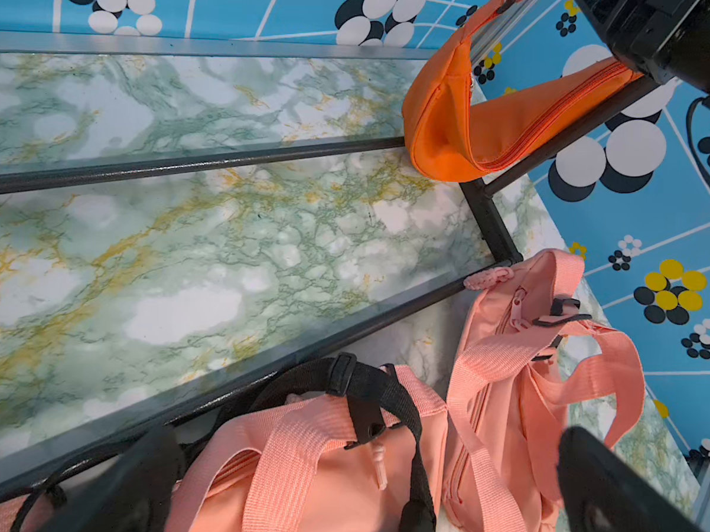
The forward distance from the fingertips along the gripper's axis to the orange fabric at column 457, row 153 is 35 cm.
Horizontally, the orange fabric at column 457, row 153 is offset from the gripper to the right.
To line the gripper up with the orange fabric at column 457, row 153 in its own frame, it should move 11 cm right and 4 cm down.
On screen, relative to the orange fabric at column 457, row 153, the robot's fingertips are lower.
